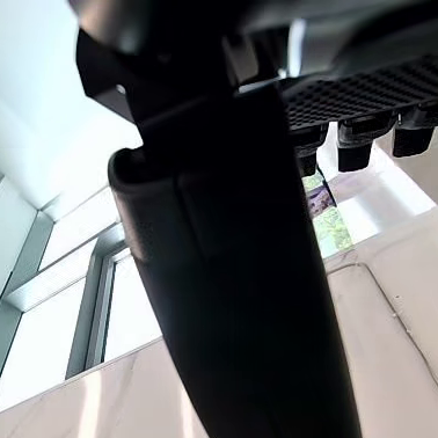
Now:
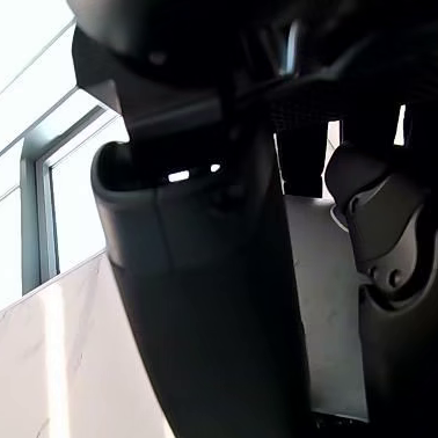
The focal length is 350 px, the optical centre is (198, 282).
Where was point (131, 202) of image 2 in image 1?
moved
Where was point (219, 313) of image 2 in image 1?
moved
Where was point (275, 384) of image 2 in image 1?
on the gripper
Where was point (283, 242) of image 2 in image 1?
on the gripper
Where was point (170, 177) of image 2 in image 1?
moved
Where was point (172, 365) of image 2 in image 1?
on the gripper
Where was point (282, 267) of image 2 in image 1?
on the gripper
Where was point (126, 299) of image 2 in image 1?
on the gripper
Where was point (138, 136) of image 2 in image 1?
on the gripper
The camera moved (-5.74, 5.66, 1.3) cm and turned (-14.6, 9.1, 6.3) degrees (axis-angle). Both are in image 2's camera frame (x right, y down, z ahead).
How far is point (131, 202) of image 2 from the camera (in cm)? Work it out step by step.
In image 1: it moved, so can't triangulate
Estimated depth ≈ 5.1 cm
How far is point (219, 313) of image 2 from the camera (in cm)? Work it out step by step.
In image 1: it moved, so can't triangulate
Estimated depth ≈ 5.7 cm
